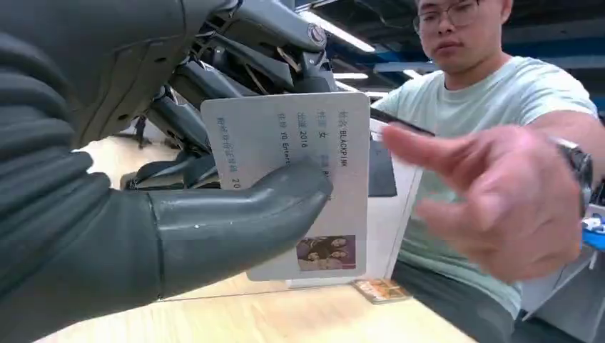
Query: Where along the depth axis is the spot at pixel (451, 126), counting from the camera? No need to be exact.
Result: About 62 centimeters
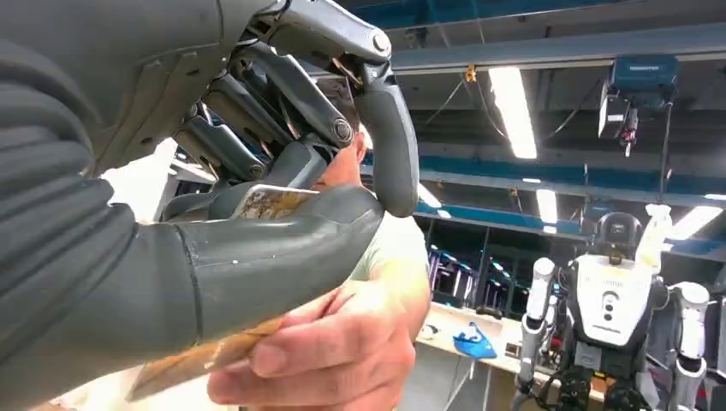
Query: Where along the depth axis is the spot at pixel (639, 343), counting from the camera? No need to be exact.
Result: About 169 centimeters
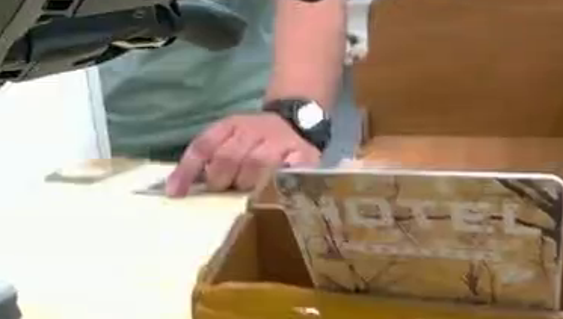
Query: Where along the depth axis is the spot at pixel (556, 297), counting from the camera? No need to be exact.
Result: About 13 centimeters
